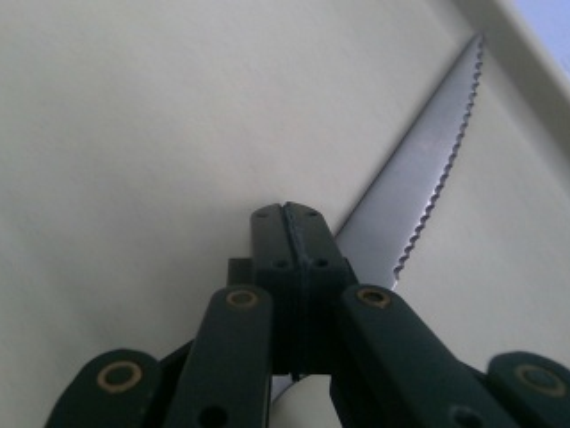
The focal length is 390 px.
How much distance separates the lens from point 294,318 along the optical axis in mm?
78

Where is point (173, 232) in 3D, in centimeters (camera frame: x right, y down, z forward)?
(-3.3, 0.5, 11.1)

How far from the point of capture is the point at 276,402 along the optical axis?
0.352 feet

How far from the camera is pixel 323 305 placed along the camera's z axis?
7.8 centimetres

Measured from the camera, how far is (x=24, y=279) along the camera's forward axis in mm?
107

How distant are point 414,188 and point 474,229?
0.82 inches

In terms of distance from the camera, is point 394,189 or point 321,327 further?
point 394,189

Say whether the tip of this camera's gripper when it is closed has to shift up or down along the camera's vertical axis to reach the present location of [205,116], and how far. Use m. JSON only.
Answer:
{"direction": "up", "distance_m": 0.035}

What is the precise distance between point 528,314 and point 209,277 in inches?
3.58

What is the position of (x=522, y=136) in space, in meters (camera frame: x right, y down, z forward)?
(0.067, -0.022, 0.116)

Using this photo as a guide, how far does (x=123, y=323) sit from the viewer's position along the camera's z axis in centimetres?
10.9

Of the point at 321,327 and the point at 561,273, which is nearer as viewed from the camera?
the point at 321,327

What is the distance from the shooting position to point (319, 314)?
0.078 metres

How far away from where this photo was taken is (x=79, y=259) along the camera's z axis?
10.8cm

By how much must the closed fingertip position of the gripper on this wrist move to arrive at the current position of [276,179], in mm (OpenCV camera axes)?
(0, -17, 0)

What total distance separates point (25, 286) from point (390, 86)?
122 mm

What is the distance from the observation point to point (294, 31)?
0.114 meters

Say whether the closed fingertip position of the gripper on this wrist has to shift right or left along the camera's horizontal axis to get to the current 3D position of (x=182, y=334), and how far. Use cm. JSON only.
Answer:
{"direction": "left", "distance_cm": 2.7}

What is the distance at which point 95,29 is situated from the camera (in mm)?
110

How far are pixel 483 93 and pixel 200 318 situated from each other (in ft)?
0.340

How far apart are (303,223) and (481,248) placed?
0.057 metres

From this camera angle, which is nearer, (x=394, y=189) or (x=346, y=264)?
(x=346, y=264)

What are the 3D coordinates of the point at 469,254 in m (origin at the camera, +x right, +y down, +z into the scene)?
(0.052, 0.011, 0.115)

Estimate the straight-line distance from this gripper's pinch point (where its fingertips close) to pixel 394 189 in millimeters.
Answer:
36
